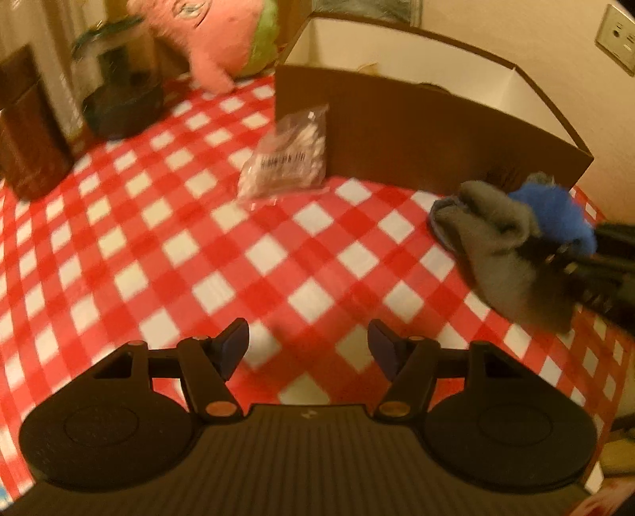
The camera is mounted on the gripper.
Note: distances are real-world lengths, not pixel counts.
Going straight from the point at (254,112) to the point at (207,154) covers 9.6 cm.
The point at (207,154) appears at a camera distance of 30.3 cm.
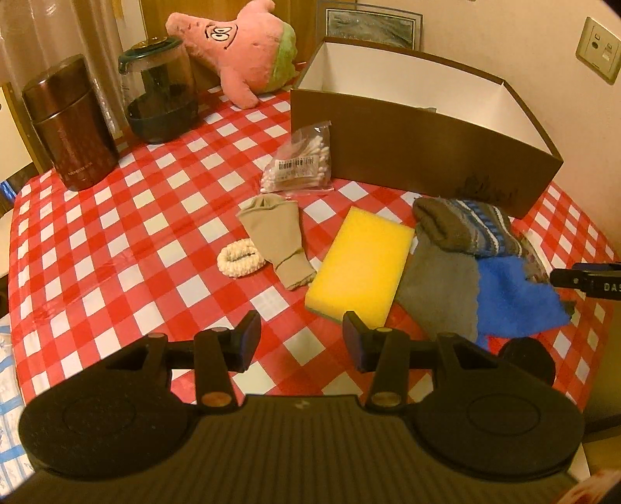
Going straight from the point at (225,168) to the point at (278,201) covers 11.3 cm.
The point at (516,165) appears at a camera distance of 26.1 cm.
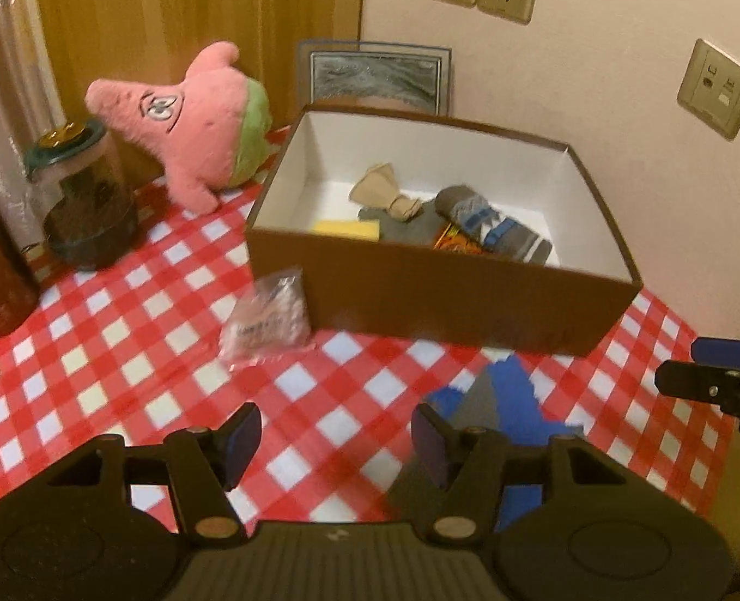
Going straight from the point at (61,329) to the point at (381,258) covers 34.5 cm.
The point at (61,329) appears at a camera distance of 34.3 cm.
